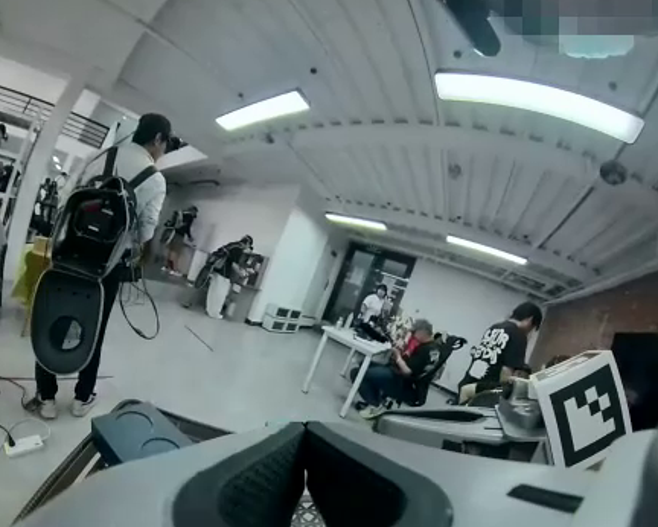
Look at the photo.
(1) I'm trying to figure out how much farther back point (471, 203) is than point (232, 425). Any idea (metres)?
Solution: Depth difference is 1.74 meters.
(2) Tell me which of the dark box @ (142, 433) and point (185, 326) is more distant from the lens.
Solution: Point (185, 326).
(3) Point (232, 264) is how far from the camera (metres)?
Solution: The camera is 3.81 meters from point (232, 264).
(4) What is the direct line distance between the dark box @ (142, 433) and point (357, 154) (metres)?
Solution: Close to 3.36 meters.
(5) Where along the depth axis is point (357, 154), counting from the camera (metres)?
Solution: Approximately 3.04 meters.
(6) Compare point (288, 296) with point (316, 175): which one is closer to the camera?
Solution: That would be point (316, 175).
